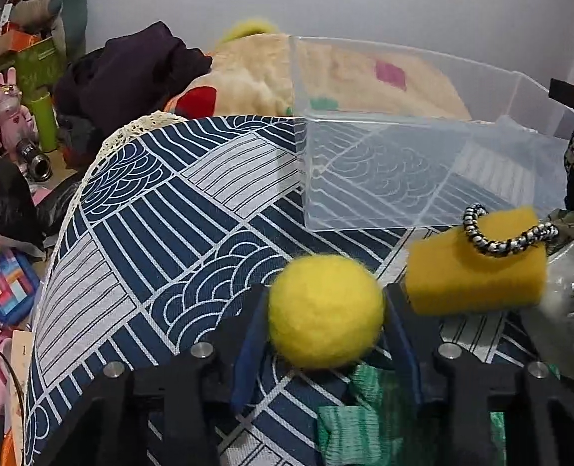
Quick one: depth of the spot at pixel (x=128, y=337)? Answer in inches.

About 4.9 inches

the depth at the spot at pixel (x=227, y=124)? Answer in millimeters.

About 258 millimeters

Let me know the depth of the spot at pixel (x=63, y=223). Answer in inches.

About 7.7 inches

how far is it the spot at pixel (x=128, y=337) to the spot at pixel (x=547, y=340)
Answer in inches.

About 7.7 inches

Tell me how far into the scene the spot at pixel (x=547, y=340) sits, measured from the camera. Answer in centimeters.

About 9.8 centimeters

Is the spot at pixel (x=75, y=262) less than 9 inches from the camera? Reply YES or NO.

YES

